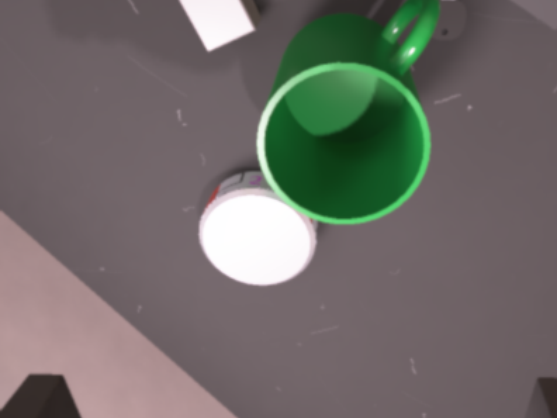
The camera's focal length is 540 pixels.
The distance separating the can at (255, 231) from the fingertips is 10.8 in.
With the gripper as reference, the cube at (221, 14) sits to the left.
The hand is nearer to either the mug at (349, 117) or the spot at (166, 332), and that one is the mug at (349, 117).
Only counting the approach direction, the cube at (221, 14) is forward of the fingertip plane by 9.8 in.
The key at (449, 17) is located 11.4 in from the end effector's fingertips.
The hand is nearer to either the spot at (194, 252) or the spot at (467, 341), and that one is the spot at (194, 252).
